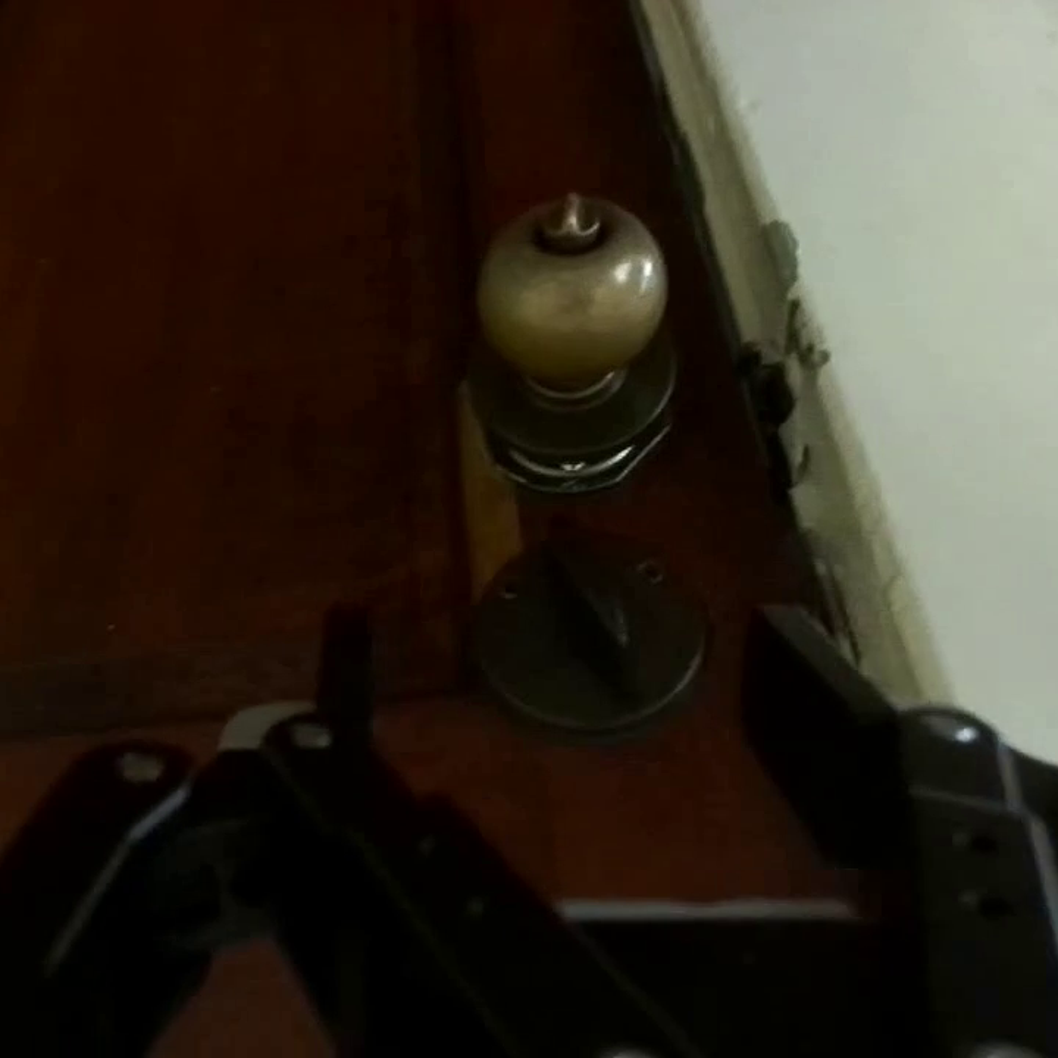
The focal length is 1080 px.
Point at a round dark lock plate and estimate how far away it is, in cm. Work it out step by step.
Location: (589, 637)
Endpoints: (485, 593), (692, 685)
Size in pixels = sqrt((692 - 485)**2 + (685 - 593)**2) = 227 px
True size ~ 6.3 cm
Depth = focal length * true size / size in pixels = 1080 * 6.3 / 227 = 30.0 cm
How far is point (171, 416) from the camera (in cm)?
41.7
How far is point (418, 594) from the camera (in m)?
0.348
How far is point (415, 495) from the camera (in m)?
0.371
